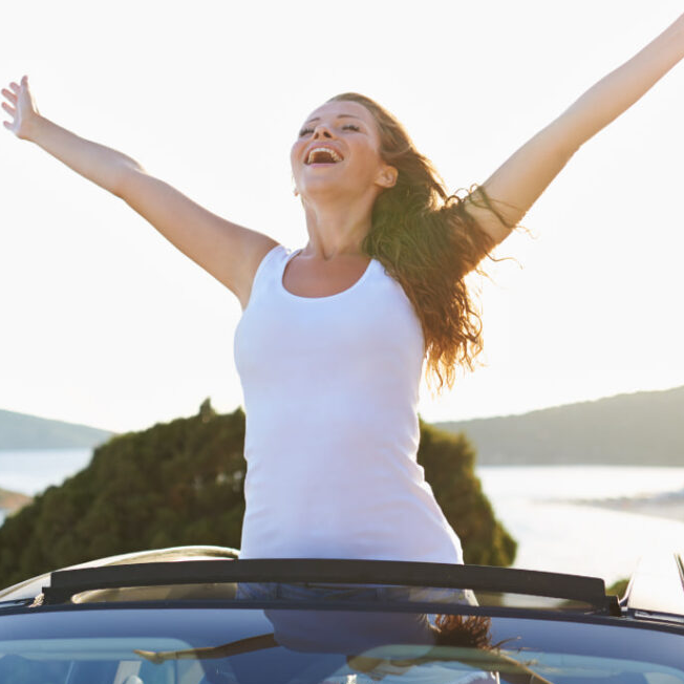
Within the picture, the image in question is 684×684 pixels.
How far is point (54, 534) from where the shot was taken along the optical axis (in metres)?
9.09

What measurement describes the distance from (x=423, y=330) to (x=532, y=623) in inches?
32.9

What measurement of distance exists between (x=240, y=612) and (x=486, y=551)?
7.67m

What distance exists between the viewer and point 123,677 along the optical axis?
217 centimetres

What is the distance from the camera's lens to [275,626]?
151cm

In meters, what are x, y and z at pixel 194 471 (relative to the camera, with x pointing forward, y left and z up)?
(8.87, 1.20, -1.05)

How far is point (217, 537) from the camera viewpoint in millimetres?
8546

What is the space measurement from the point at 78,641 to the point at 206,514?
291 inches

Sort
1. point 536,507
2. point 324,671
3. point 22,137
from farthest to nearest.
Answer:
point 536,507 → point 22,137 → point 324,671

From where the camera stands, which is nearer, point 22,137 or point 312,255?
point 312,255

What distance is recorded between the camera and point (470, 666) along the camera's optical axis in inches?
58.0

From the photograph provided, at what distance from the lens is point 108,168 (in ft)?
9.11

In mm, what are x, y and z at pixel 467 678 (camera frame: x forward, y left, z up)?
(1492, -167, -450)

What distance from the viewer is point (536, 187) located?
2.31 meters

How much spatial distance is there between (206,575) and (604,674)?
609mm

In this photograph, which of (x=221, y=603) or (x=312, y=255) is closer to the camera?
(x=221, y=603)

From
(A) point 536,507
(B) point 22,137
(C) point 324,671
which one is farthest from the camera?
(A) point 536,507

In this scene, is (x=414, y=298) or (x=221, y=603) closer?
(x=221, y=603)

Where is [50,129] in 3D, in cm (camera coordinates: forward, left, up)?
(299, 81, 59)

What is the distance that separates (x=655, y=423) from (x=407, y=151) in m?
53.7

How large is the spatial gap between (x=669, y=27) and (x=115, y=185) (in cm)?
137

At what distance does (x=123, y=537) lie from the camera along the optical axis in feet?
29.1

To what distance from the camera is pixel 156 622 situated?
153 cm
